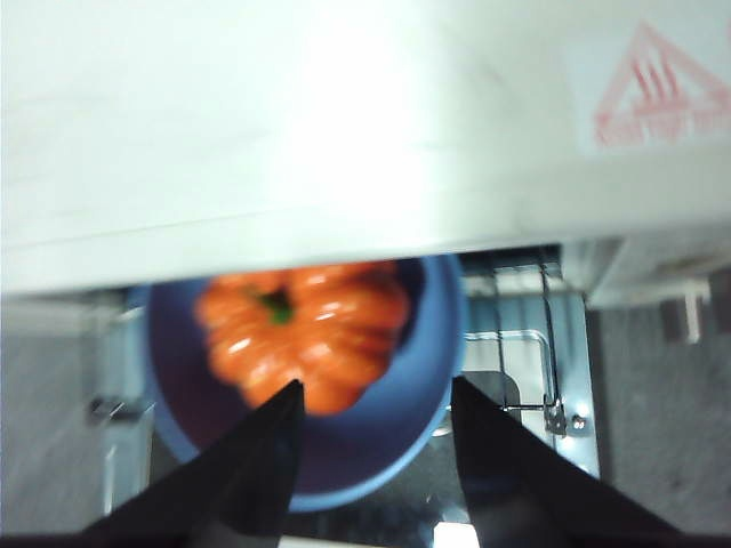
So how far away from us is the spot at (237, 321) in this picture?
Approximately 19.2 centimetres.
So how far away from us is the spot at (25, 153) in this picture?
Approximately 13.3 centimetres.
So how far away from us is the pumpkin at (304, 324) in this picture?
Approximately 18.1 centimetres.
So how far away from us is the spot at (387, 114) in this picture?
Approximately 10.2 centimetres.
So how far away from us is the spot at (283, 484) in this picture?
Approximately 10.5 centimetres.
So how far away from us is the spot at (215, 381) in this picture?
Approximately 22.4 centimetres.
